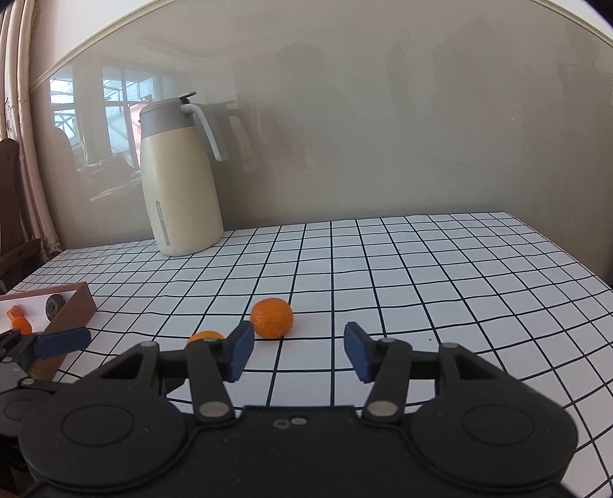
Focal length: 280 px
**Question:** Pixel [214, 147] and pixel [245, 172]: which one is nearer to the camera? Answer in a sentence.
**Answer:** I'd say pixel [214, 147].

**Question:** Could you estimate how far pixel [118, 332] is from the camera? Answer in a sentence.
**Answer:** I'd estimate 28.4 cm.

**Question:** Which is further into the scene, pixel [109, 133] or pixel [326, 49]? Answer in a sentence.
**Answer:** Pixel [109, 133] is the farther one.

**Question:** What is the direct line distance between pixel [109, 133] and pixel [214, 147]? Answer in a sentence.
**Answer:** I'd say 35.7 cm.

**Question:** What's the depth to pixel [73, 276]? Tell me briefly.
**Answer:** 45.4 cm.

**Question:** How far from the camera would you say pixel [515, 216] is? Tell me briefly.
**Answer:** Roughly 49.9 cm from the viewpoint.

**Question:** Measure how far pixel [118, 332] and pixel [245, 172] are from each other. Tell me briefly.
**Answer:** ~37.7 cm

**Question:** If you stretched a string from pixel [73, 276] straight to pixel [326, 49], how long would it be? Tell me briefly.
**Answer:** Approximately 66.8 cm.

